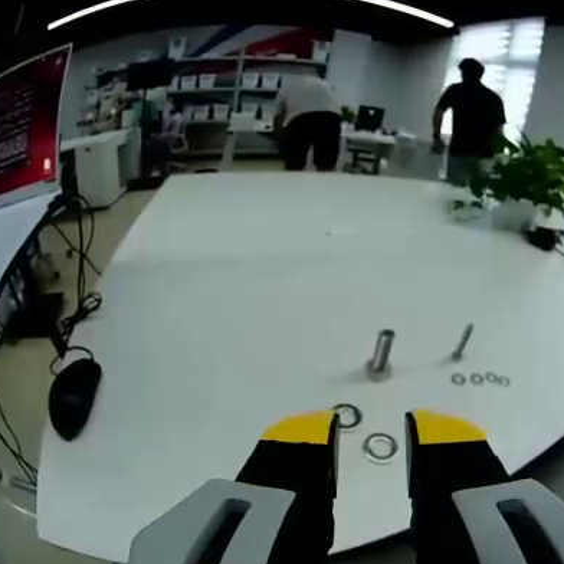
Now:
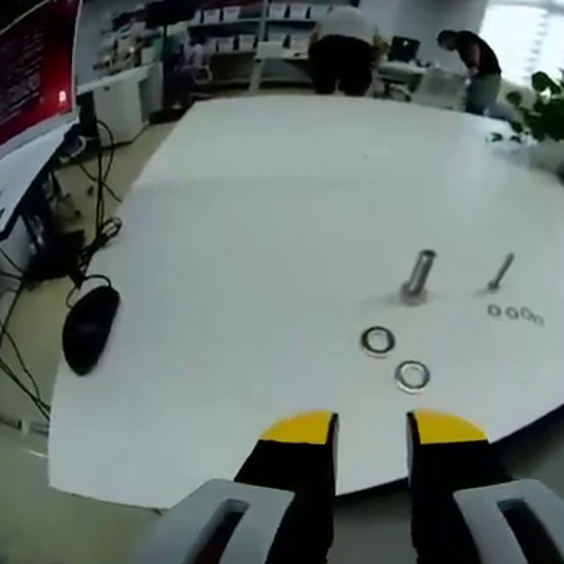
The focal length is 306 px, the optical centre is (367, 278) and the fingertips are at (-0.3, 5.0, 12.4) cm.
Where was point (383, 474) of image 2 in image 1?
[371, 534]
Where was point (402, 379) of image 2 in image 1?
[371, 451]
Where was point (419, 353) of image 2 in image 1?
[386, 425]
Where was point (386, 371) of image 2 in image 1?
[354, 445]
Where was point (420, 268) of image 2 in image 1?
[381, 346]
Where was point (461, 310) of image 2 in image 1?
[425, 381]
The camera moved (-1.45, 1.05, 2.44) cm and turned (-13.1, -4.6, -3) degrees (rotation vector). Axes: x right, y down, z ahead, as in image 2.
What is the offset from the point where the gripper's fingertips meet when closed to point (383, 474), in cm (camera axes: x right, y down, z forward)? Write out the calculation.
In image 1: (371, 534)
Lens distortion: too large to triangulate
Estimated depth ≈ 21.5 cm
Right of the camera ≈ 1.3 cm
Down from the camera ≈ 16.1 cm
From the fingertips = (right, down, depth) - fingertips = (1.3, 16.1, 21.5) - (-0.3, 5.0, 12.4) = (1.6, 11.1, 9.1) cm
Between the fingers? no
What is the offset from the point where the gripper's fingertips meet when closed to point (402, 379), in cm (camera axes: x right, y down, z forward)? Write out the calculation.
In image 1: (371, 451)
Lens distortion: too large to triangulate
Estimated depth ≈ 28.1 cm
Right of the camera ≈ 3.4 cm
Down from the camera ≈ 9.7 cm
From the fingertips = (right, down, depth) - fingertips = (3.4, 9.7, 28.1) - (-0.3, 5.0, 12.4) = (3.7, 4.7, 15.7) cm
Between the fingers? no
